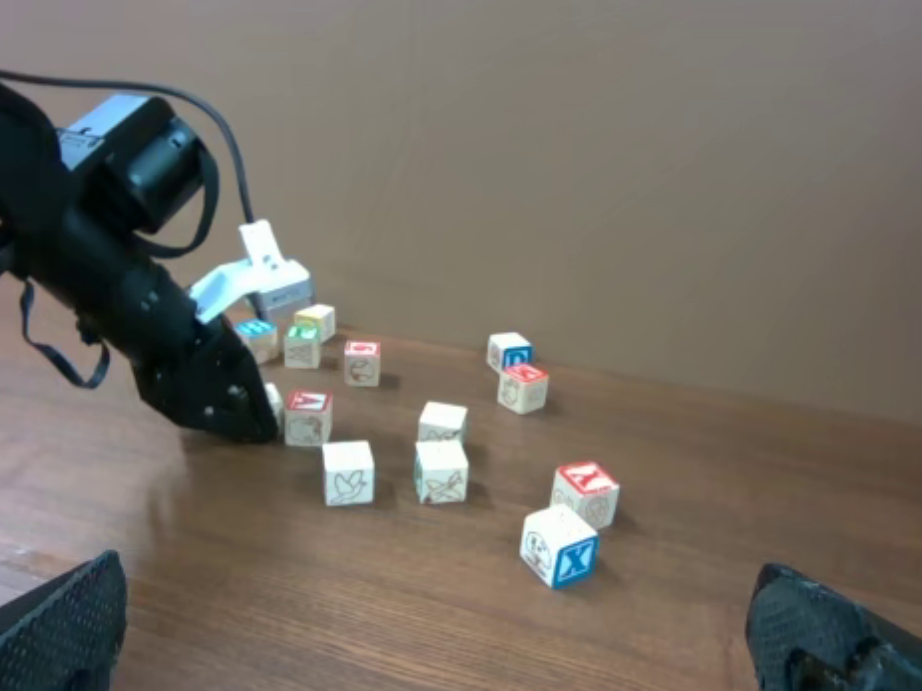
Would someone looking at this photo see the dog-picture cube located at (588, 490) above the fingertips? yes
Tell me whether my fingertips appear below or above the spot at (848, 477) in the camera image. below
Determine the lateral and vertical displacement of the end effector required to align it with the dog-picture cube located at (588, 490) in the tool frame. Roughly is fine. 4 inches right, 7 inches down
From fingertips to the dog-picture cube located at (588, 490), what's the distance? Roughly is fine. approximately 12 inches
